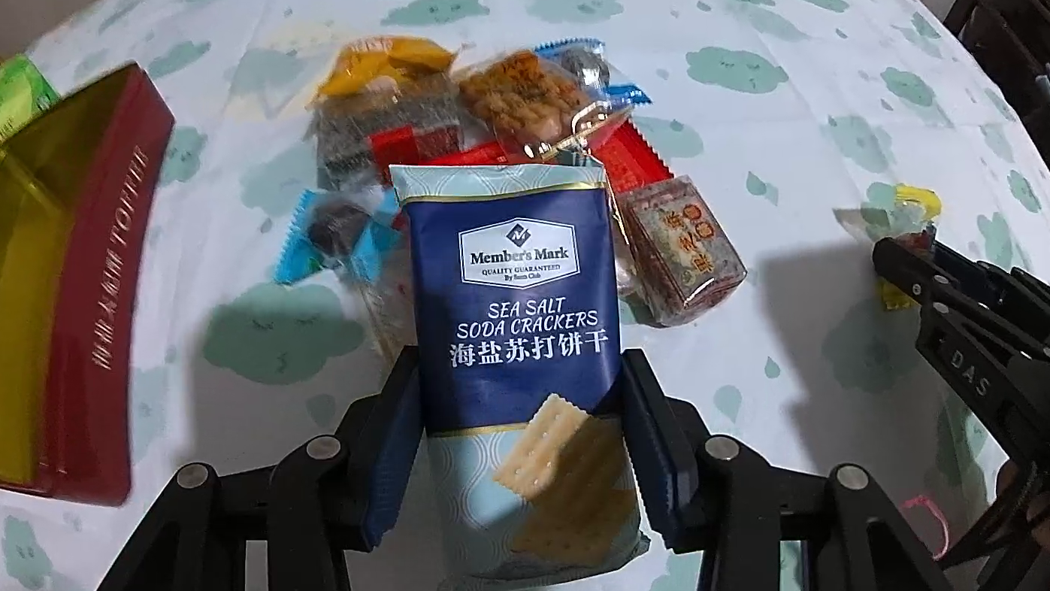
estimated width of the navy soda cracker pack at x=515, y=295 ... 4.5 cm.
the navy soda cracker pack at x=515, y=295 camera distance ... 10.3 cm.
